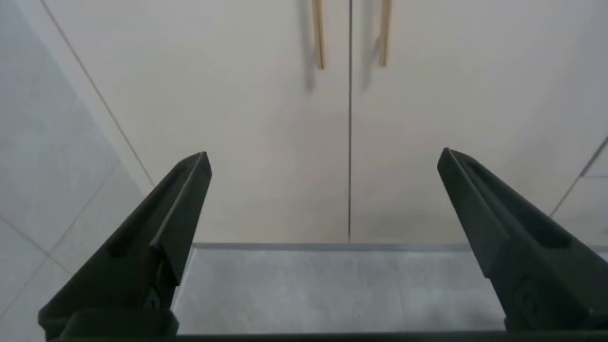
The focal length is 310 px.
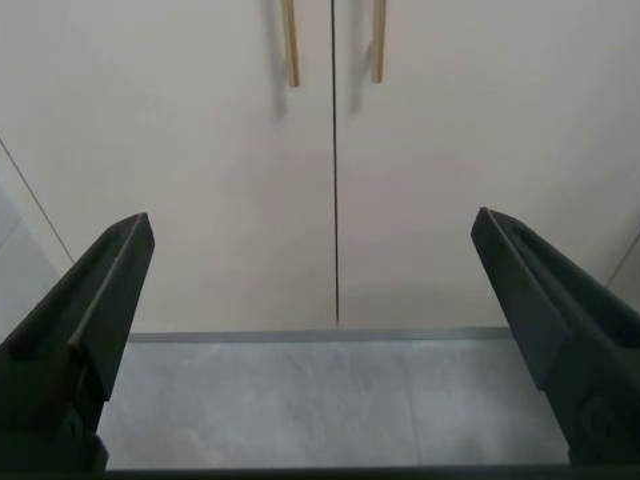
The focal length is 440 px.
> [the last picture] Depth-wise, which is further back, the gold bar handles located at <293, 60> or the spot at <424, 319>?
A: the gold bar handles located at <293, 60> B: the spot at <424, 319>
B
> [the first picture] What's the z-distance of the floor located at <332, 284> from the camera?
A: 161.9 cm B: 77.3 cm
B
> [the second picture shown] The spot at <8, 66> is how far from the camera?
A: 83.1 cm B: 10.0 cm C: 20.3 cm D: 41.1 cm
D
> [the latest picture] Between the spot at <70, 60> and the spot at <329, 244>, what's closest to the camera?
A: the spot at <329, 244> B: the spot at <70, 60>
B
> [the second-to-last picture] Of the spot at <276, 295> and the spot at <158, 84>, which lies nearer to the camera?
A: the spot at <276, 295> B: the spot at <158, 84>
B
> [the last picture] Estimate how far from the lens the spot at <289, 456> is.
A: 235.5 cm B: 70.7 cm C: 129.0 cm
B
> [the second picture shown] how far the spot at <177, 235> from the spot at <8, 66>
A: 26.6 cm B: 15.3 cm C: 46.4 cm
A
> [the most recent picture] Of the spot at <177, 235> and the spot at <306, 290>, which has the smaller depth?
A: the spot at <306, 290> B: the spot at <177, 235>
B
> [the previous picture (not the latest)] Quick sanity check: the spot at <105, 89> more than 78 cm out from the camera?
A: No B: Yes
A
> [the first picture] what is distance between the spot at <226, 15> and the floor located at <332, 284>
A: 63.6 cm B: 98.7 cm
A
